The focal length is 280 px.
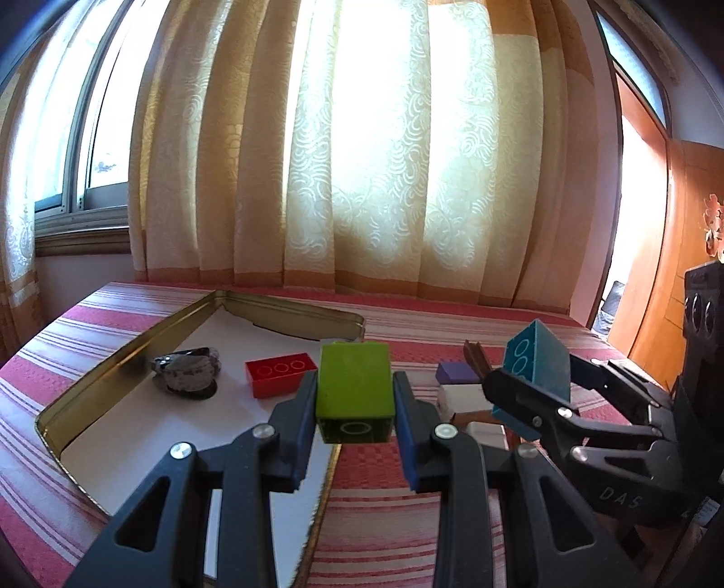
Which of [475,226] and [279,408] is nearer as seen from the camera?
[279,408]

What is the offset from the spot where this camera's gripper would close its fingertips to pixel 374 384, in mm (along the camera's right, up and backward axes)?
(9, 4, 21)

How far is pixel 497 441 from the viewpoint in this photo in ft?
0.621

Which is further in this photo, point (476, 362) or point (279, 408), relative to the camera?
point (476, 362)

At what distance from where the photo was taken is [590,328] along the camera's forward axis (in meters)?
0.762

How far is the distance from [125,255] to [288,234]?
0.383 meters

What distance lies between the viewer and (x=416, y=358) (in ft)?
1.134

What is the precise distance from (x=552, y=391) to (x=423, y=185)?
0.412 m

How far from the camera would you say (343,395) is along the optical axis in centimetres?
10.6

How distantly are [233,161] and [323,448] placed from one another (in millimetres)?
438

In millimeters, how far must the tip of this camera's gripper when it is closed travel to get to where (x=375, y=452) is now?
105

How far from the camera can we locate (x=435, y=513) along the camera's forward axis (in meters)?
0.147

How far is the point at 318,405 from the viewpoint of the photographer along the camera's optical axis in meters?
0.102

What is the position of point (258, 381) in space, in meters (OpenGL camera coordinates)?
(-0.080, -0.060, -0.218)

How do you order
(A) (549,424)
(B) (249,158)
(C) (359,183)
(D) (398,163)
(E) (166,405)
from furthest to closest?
1. (C) (359,183)
2. (D) (398,163)
3. (B) (249,158)
4. (E) (166,405)
5. (A) (549,424)

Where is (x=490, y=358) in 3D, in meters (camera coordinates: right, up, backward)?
(0.200, -0.072, -0.365)

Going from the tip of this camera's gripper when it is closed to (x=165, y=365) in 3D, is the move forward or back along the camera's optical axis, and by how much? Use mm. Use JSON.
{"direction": "forward", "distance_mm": 59}

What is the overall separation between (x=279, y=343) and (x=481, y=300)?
1.523 ft

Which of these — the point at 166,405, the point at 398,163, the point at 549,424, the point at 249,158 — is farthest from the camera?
the point at 398,163

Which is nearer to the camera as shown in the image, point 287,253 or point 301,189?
point 301,189

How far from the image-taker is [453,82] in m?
0.368

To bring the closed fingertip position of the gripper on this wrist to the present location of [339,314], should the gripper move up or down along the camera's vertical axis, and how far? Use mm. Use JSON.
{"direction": "up", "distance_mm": 29}

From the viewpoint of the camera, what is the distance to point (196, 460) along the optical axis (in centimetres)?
6.3

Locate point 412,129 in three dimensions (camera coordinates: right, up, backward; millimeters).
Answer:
(99, 301, -385)

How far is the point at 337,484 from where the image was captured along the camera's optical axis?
0.166m

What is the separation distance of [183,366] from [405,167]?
428 millimetres

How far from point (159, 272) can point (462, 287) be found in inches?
24.42
